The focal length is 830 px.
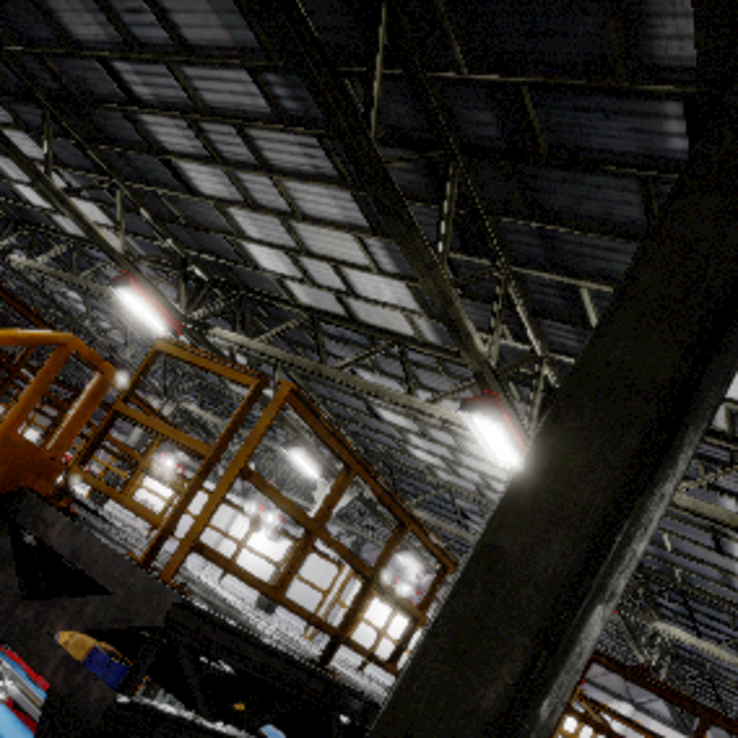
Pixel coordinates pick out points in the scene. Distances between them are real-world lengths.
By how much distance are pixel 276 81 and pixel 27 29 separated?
4468mm

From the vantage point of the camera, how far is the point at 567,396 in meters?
3.11

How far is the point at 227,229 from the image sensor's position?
45.7 feet

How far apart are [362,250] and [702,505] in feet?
18.0

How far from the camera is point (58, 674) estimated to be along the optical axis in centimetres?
435

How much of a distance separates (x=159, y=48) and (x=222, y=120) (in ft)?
3.62

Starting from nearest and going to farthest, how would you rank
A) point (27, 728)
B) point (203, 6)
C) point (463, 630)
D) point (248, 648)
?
point (463, 630) → point (248, 648) → point (203, 6) → point (27, 728)

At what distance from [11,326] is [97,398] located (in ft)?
86.9

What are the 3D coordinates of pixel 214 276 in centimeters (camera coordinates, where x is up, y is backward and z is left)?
(177, -1645, 314)

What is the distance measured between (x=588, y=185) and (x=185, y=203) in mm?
7788

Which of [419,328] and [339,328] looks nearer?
[419,328]

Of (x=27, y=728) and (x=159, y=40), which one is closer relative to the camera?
(x=159, y=40)

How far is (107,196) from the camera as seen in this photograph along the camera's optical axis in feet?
51.4

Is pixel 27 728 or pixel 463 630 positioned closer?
pixel 463 630

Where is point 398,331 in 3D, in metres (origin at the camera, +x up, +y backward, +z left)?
(0.56, -13.81, -0.42)

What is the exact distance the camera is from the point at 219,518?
1662 inches

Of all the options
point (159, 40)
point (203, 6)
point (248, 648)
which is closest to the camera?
point (248, 648)

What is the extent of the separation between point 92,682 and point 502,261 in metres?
6.89

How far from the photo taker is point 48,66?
11.9 m

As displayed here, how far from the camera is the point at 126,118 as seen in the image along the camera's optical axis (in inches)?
473

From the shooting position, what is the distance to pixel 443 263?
8.89m

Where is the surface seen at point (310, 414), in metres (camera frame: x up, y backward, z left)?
(-0.29, -4.98, 0.37)

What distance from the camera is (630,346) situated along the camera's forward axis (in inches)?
123
